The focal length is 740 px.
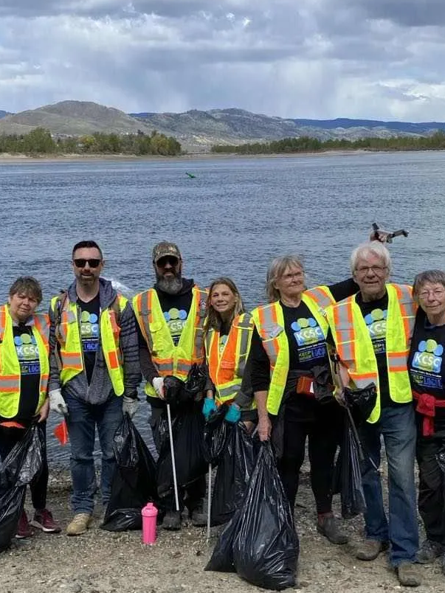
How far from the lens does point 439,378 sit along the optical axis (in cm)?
455

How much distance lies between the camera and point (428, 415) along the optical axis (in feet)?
15.2

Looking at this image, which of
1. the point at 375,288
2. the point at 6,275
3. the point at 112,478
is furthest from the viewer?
the point at 6,275

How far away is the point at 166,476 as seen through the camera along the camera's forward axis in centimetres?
569

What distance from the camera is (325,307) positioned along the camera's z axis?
4.99 meters

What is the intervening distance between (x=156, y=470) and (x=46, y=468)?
843 mm

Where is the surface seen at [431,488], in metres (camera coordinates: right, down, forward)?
(1.42, 1.30, 5.01)

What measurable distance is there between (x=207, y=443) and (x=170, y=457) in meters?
0.31

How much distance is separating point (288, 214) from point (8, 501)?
32.2 meters

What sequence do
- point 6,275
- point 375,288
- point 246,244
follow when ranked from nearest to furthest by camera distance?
point 375,288 < point 6,275 < point 246,244

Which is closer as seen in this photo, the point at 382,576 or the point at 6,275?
the point at 382,576

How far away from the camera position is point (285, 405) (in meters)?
4.94

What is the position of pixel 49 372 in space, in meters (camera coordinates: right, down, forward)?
(-1.25, 0.55, 5.33)

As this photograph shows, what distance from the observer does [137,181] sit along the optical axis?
7462 centimetres

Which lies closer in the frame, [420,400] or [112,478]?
[420,400]

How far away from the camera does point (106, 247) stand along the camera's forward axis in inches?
1050

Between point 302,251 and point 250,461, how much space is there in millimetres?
18971

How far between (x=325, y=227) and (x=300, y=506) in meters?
25.3

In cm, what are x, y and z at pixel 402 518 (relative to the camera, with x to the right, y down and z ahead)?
(118, 145, 483)

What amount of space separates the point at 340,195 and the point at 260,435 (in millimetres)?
44053

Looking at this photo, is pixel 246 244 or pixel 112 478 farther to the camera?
pixel 246 244

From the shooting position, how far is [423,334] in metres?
4.62

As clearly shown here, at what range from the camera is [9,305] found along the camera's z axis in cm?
520
